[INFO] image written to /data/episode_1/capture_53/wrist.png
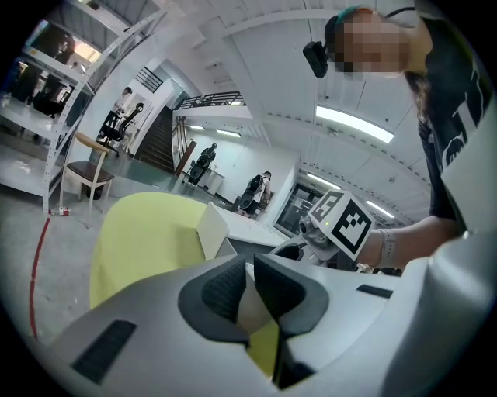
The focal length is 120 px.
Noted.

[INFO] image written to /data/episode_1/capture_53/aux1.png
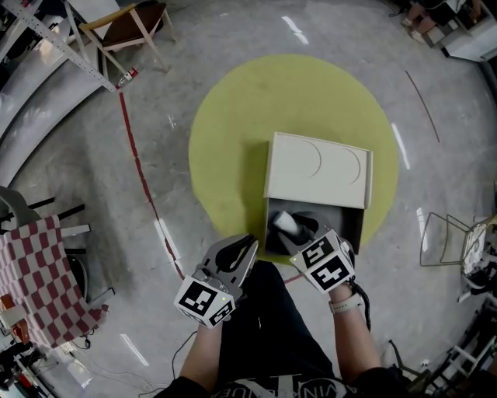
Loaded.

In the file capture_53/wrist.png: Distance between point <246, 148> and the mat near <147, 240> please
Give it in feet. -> 14.1 feet
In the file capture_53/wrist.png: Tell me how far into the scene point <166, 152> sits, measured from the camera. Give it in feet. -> 11.5 feet
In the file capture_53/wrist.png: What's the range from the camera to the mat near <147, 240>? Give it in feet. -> 0.5 feet
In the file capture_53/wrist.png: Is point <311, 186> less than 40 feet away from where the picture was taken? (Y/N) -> Y
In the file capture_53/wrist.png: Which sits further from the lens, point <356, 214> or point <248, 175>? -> Point <248, 175>
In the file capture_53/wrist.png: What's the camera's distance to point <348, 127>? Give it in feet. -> 5.3 feet
